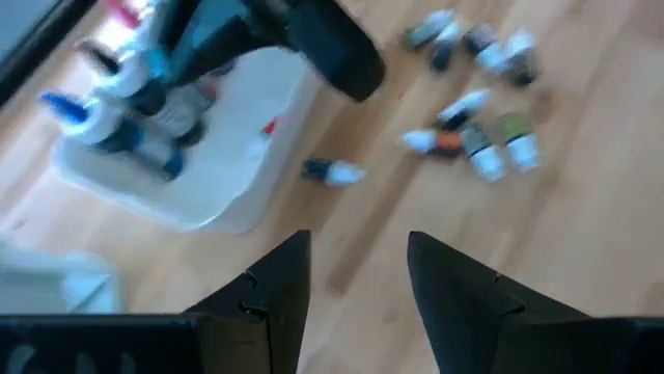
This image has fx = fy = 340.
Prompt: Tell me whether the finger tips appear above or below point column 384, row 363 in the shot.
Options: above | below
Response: above

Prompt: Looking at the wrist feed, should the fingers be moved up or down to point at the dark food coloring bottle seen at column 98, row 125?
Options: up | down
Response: up

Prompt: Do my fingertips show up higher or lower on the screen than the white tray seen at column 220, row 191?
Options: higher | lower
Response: lower

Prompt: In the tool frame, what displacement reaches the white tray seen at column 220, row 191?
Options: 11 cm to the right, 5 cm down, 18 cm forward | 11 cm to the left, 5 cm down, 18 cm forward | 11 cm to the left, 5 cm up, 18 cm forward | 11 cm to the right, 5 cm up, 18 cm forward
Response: 11 cm to the left, 5 cm down, 18 cm forward

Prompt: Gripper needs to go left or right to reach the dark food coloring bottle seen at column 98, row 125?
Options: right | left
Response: left

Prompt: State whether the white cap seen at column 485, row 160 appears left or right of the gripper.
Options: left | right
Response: right

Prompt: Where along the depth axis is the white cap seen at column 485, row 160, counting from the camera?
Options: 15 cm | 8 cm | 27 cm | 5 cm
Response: 27 cm

